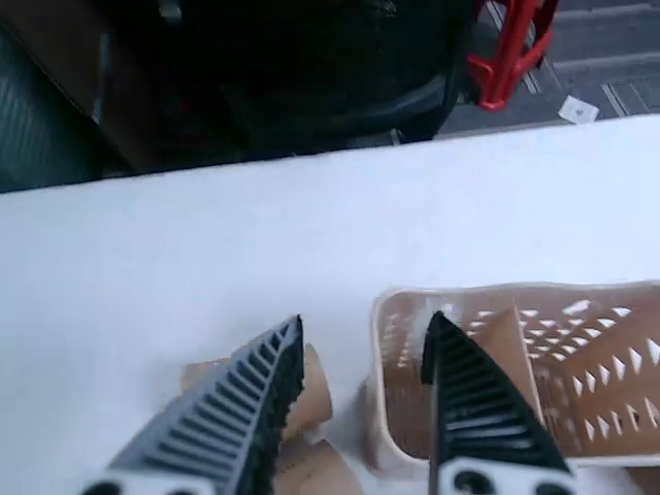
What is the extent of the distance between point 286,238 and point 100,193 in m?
0.156

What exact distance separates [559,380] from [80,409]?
1.089 ft

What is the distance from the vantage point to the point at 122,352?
1.120 ft

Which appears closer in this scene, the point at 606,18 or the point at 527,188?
the point at 527,188

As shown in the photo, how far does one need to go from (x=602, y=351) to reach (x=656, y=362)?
0.040m

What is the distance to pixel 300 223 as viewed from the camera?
0.380m

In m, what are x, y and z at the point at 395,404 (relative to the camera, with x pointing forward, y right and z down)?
(0.329, 0.053, 0.114)

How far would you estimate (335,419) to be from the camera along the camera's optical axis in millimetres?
326

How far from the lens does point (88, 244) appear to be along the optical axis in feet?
1.211

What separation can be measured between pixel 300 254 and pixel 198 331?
0.096m

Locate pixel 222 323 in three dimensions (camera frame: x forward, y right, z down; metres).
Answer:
(0.351, -0.072, 0.061)

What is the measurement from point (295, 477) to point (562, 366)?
0.193 m

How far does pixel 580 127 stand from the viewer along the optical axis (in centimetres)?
41.7

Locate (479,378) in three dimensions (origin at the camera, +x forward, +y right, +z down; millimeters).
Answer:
(101, 34, 30)

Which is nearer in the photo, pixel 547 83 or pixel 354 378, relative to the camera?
pixel 354 378

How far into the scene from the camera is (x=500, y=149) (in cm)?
40.6

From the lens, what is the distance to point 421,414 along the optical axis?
0.327 meters

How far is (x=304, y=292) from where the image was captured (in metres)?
0.360

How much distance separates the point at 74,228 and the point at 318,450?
25.3cm

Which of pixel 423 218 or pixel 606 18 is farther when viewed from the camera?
pixel 606 18

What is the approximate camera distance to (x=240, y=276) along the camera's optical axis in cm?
36.4
